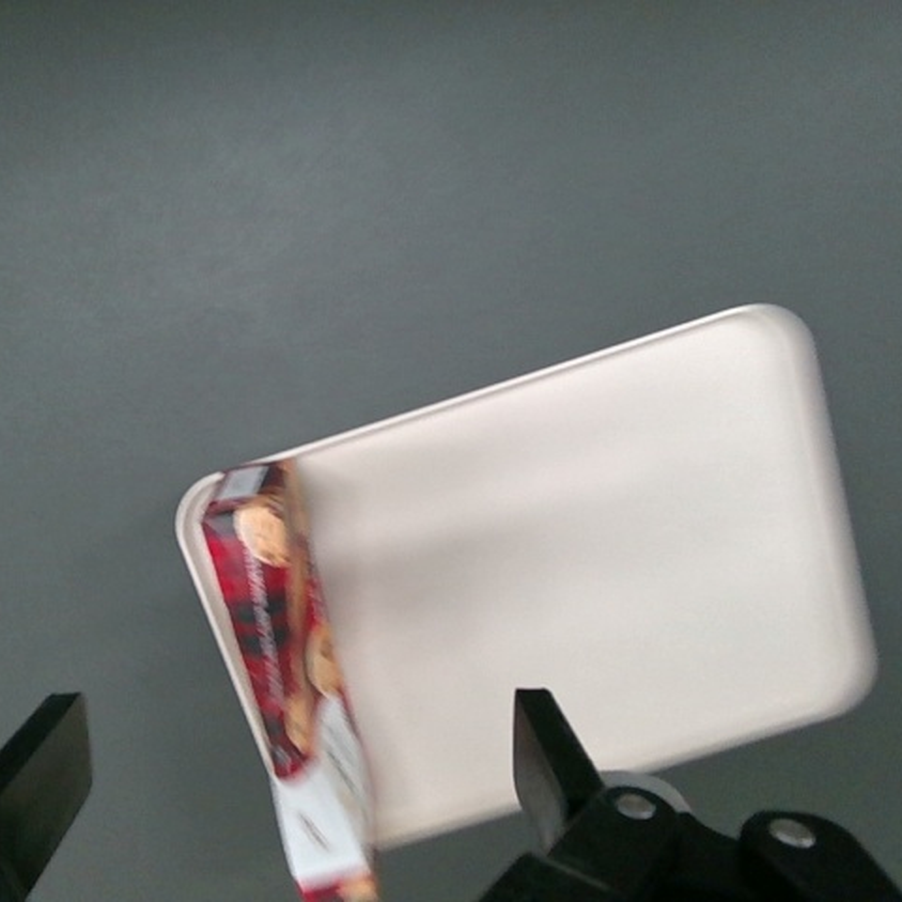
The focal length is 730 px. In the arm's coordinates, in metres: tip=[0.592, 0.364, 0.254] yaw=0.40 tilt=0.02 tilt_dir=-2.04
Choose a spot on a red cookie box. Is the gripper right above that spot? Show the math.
Red cookie box: at (290, 658)
Going straight down, the gripper lands at: (330, 475)
Offset right in the picture ≈ -0.014 m
Offset up in the picture ≈ -0.054 m
Picture right, in the arm's axes = (cos(yaw), sin(yaw)) = (cos(0.40), sin(0.40)) = (0.921, 0.389)
Picture up, in the arm's axes = (-sin(yaw), cos(yaw)) = (-0.389, 0.921)
Move = offset right · picture right + offset up · picture up = -0.014 · (0.921, 0.389) + (-0.054) · (-0.389, 0.921) = (0.008, -0.055) m
Target = tip + move = (0.592, 0.364) + (0.008, -0.055) = (0.600, 0.309) m
Distance to move = √(0.008² + (-0.055)²) = 0.056 m
Lined up (within 0.02 m)? 0.056 ≥ 0.02, so no
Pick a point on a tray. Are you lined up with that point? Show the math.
Tray: at (589, 566)
Going straight down, the gripper lands at: (330, 475)
Offset right in the picture ≈ 0.149 m
Offset up in the picture ≈ -0.056 m
Picture right, in the arm's axes = (cos(yaw), sin(yaw)) = (cos(0.40), sin(0.40)) = (0.921, 0.389)
Picture up, in the arm's axes = (-sin(yaw), cos(yaw)) = (-0.389, 0.921)
Move = offset right · picture right + offset up · picture up = 0.149 · (0.921, 0.389) + (-0.056) · (-0.389, 0.921) = (0.159, 0.006) m
Target = tip + move = (0.592, 0.364) + (0.159, 0.006) = (0.751, 0.370) m
Distance to move = √(0.159² + 0.006²) = 0.159 m
Lined up (within 0.02 m)? 0.159 ≥ 0.02, so no
